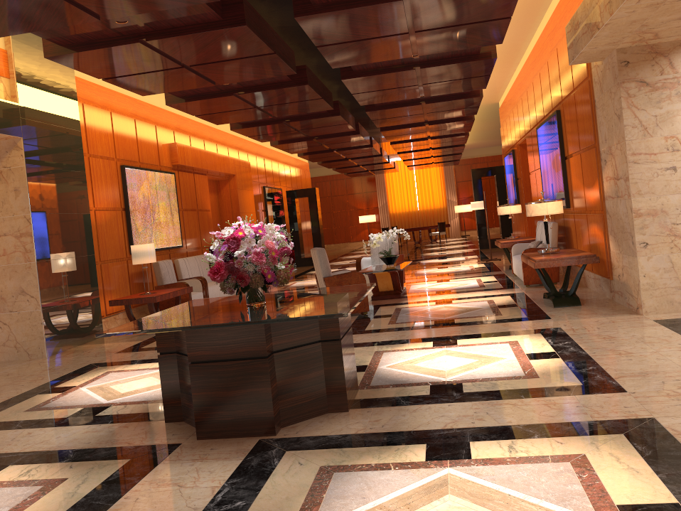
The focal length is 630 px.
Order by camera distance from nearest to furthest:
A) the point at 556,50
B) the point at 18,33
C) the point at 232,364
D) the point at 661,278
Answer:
1. the point at 232,364
2. the point at 18,33
3. the point at 661,278
4. the point at 556,50

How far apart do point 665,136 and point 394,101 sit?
231 inches

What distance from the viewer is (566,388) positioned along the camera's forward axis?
4.27 metres

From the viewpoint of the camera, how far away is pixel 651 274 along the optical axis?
252 inches

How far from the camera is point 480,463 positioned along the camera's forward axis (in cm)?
320

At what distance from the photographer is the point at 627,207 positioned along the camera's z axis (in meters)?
6.55

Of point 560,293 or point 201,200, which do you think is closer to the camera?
point 560,293

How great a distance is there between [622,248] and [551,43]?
3.93 meters

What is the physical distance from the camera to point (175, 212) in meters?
12.0

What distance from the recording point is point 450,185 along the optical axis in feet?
100

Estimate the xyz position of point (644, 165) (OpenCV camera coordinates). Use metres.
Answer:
(3.09, -0.92, 6.34)

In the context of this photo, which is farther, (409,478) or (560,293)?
(560,293)

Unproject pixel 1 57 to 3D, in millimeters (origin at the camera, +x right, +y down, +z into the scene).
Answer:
(-4122, -2409, 7583)

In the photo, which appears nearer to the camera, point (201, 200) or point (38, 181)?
point (38, 181)

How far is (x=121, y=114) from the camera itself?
34.2 ft

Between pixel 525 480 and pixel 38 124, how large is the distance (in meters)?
7.49

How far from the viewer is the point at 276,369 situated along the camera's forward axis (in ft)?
13.4

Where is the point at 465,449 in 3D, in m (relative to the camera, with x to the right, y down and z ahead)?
(0.67, 1.03, 3.39)

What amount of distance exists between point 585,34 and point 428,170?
25.0 meters

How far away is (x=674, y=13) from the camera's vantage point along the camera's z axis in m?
5.24

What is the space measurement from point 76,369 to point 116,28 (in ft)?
11.8

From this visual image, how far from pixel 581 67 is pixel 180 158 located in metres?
7.65

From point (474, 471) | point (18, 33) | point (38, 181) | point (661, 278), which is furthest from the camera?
point (38, 181)
